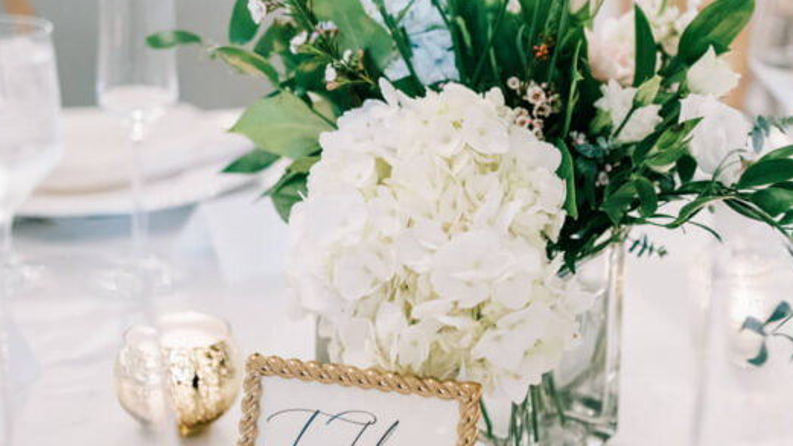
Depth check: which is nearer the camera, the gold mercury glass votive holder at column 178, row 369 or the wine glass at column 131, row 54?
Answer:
The gold mercury glass votive holder.
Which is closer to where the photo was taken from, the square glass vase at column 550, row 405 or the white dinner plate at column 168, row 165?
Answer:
The square glass vase.
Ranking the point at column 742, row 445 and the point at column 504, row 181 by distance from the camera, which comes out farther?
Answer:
The point at column 504, row 181.
